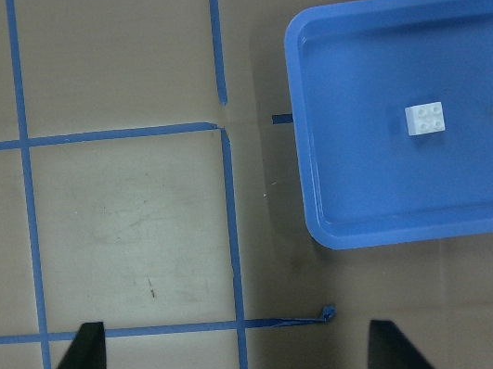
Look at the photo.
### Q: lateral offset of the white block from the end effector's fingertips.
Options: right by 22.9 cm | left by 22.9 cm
right by 22.9 cm

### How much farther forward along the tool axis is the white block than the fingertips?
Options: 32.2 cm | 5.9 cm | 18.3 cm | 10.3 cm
32.2 cm

